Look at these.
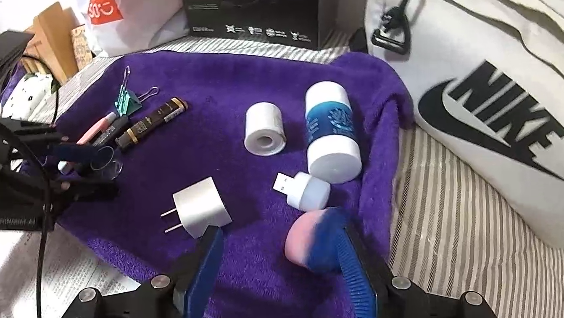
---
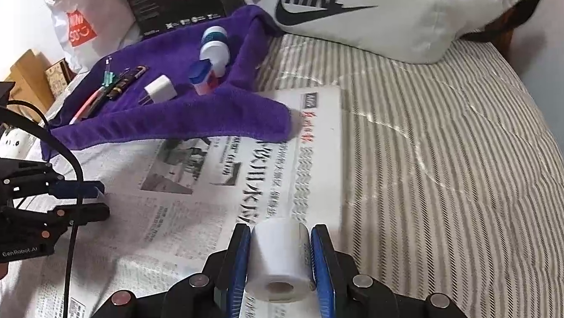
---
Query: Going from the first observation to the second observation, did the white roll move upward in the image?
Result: no
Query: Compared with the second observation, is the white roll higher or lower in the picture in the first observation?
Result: higher
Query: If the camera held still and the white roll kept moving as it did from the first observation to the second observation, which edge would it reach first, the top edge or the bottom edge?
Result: the bottom edge
